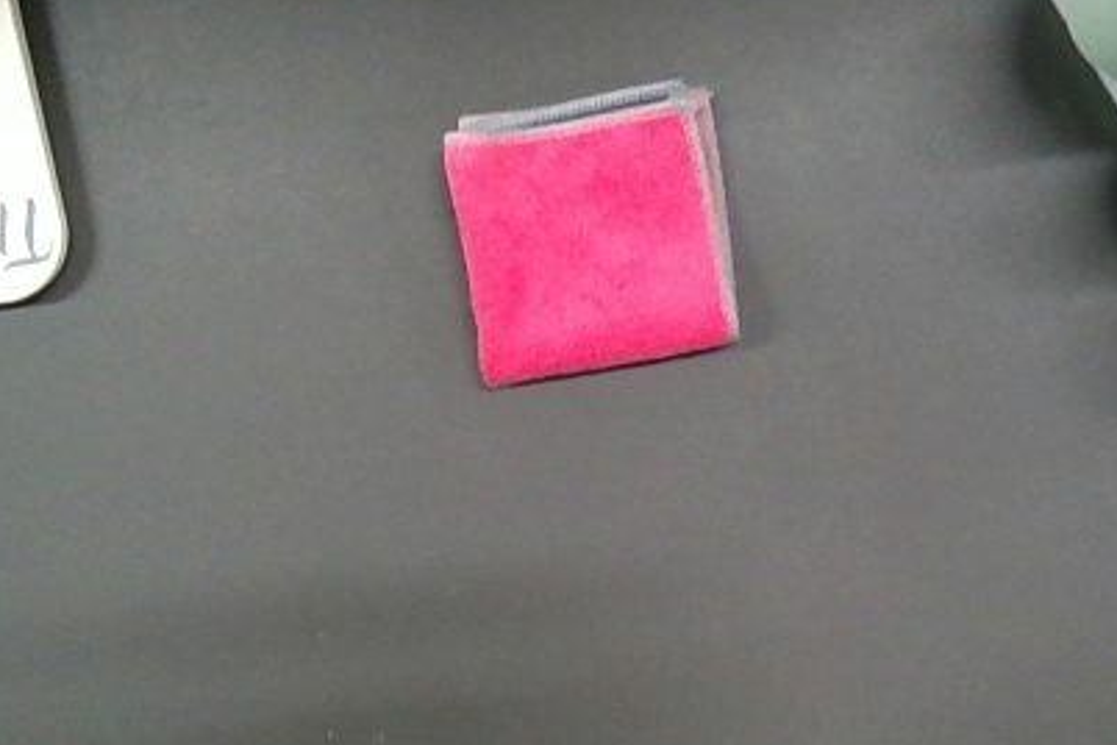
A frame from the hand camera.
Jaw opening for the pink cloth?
11.9 centimeters
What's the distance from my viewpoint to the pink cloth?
49.0 centimeters
